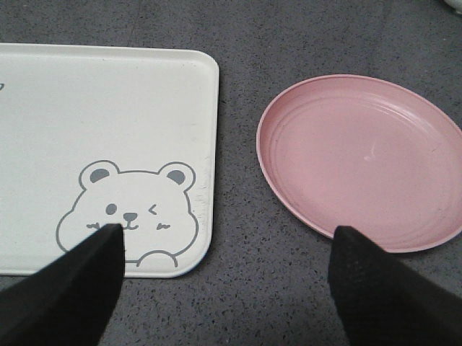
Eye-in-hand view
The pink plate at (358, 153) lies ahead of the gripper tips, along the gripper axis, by 9.0 inches.
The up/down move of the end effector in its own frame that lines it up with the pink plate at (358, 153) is 1.8 inches down.
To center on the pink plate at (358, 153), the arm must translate right.
